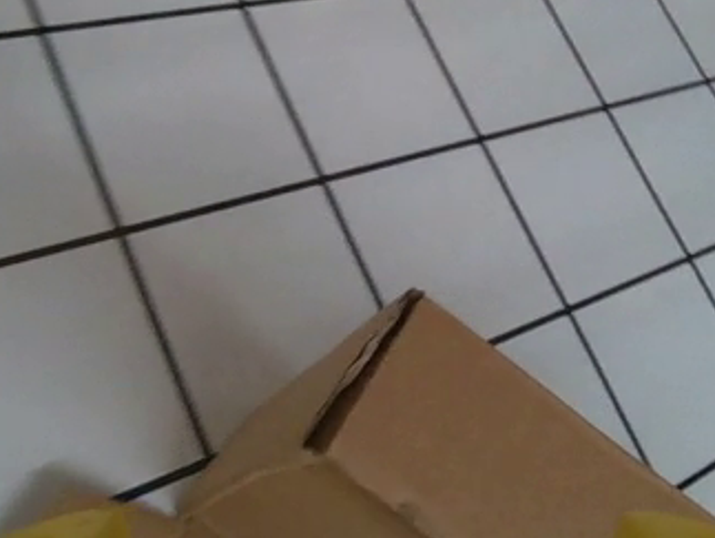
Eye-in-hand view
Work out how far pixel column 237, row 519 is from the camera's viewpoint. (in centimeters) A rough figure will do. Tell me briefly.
The camera is separated from pixel column 237, row 519 by 32 centimeters.
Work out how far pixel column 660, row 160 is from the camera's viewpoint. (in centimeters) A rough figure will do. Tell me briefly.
The camera is separated from pixel column 660, row 160 by 52 centimeters.
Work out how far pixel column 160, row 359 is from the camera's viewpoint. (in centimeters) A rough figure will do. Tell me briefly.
The camera is separated from pixel column 160, row 359 by 35 centimeters.
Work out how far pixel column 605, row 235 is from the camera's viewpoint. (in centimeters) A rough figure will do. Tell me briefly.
The camera is separated from pixel column 605, row 235 by 47 centimeters.
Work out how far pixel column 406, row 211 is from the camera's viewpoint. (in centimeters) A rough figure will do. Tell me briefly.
The camera is separated from pixel column 406, row 211 by 42 centimeters.
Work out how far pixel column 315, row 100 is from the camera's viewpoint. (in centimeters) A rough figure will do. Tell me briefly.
The camera is separated from pixel column 315, row 100 by 43 centimeters.
